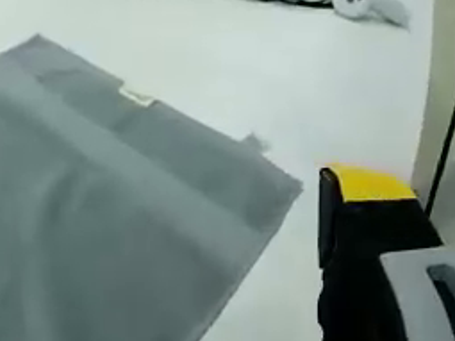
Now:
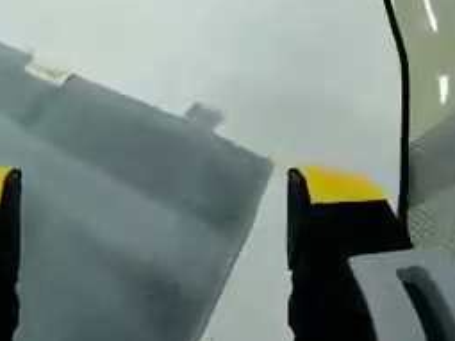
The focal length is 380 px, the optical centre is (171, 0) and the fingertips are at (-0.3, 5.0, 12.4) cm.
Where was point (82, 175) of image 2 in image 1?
[157, 175]
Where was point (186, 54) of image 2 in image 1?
[249, 95]
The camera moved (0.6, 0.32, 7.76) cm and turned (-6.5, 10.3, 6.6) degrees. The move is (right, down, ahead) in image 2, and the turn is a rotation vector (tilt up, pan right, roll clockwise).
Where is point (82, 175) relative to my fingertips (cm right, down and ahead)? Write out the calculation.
In image 1: (157, 175)
Lens distortion: large, but it has little effect on this depth
Corrected for the turn = (157, 175) rotated by (6.5, -10.3, -6.6) degrees = (107, 132)
Parallax in y = 132 - 175 = -43 px
Pixels from centre = 132 - 0 = 132 px
Depth = (focal length · move down - pixels from centre · move ahead) / parallax = (380 · 0.32 - 132 · 7.76) / (-43) = (121.6 - 1024.32) / (-43) = -902.72 / (-43) = 21.0 cm
Right of the camera ≈ -5.4 cm
Down from the camera ≈ 10.8 cm
Offset = (right, down, depth) - fingertips = (-5.4, 10.8, 21.0) - (-0.3, 5.0, 12.4) = (-5.1, 5.8, 8.6) cm
Is that point where the fingertips would close? no
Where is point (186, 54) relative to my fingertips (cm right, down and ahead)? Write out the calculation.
In image 1: (249, 95)
Lens distortion: too large to triangulate
Depth ≈ 31.3 cm
Right of the camera = (x - centre x) · depth / focal length = (186 - 171) · 31.3 / 380 = 1.2 cm
Down from the camera = (y - centre y) · depth / focal length = (54 - 0) · 31.3 / 380 = 4.4 cm
Offset = (right, down, depth) - fingertips = (1.2, 4.4, 31.3) - (-0.3, 5.0, 12.4) = (1.5, -0.6, 18.9) cm
Is that point where the fingertips would close? no
